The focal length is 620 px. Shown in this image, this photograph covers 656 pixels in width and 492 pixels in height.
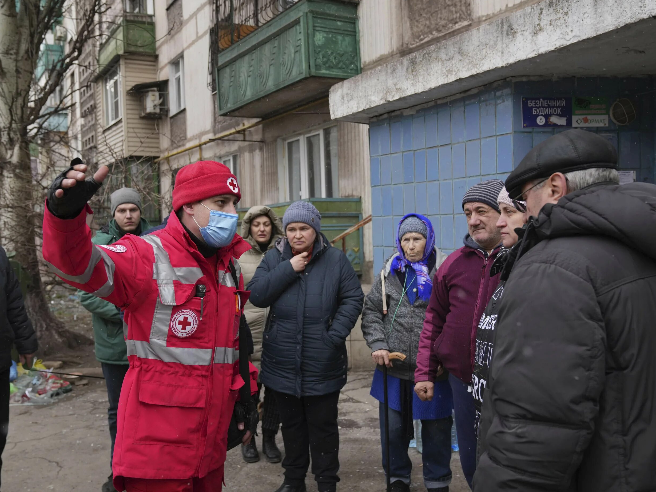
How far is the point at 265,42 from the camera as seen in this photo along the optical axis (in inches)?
350

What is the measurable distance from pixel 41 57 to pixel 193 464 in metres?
10.2

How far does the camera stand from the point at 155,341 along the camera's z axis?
2.35 meters

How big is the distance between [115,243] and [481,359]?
1503mm

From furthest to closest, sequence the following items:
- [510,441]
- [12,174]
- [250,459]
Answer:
[12,174]
[250,459]
[510,441]

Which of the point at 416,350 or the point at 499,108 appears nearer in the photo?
the point at 416,350

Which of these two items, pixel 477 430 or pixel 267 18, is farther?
pixel 267 18

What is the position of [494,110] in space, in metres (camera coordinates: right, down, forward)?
(1.36, -1.11, 5.10)

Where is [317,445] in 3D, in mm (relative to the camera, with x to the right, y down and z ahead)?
(-66, 1220, 3770)

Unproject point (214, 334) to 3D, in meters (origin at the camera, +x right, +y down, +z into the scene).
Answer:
(-0.46, 0.36, 2.49)

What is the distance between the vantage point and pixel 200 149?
14.0 m

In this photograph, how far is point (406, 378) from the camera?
3.79 meters

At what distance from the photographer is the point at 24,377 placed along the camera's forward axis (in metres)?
7.00

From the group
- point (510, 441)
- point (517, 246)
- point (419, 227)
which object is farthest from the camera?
point (419, 227)

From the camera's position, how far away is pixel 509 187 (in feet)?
6.25

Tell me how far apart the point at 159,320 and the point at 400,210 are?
162 inches

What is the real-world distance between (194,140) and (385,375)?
1150 centimetres

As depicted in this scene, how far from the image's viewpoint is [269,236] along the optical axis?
475 centimetres

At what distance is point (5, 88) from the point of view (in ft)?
29.2

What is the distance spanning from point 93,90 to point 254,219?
697 inches

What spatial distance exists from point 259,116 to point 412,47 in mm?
4558

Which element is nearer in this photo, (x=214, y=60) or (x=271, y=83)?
(x=271, y=83)

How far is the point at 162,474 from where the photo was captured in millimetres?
2314
